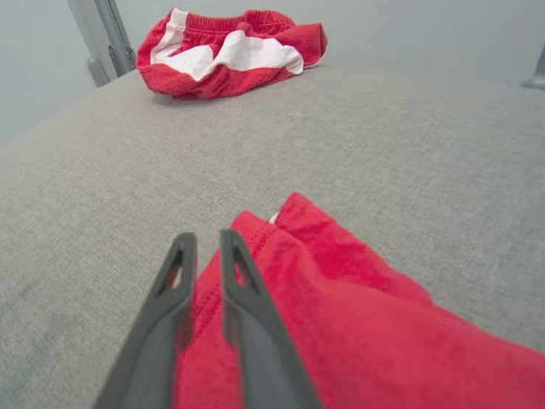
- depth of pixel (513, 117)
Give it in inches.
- Around 11.7 in.
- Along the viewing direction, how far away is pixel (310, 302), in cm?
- I'd say 13.8 cm.
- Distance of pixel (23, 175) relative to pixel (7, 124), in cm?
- approx 70.3 cm
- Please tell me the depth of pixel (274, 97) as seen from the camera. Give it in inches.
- Approximately 14.2 in.
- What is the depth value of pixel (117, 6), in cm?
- 97.8 cm from the camera.
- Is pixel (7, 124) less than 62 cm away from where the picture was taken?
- No.
